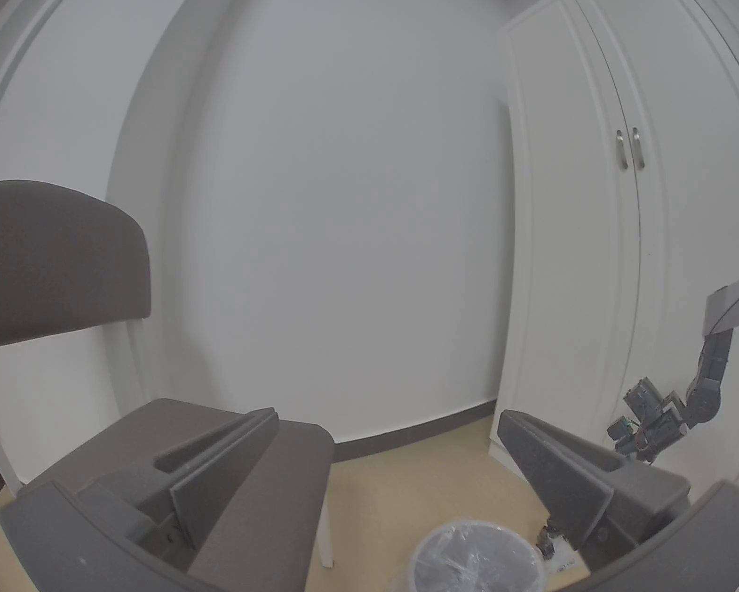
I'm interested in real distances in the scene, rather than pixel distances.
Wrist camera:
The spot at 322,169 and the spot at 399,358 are 67 cm apart.
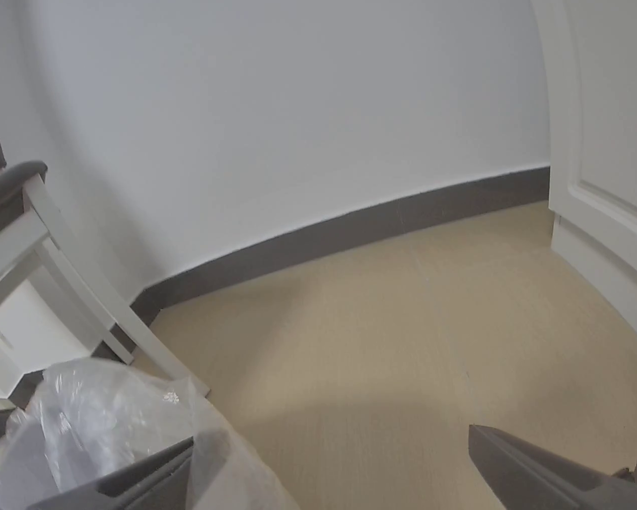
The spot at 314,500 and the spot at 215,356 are 35 cm apart.
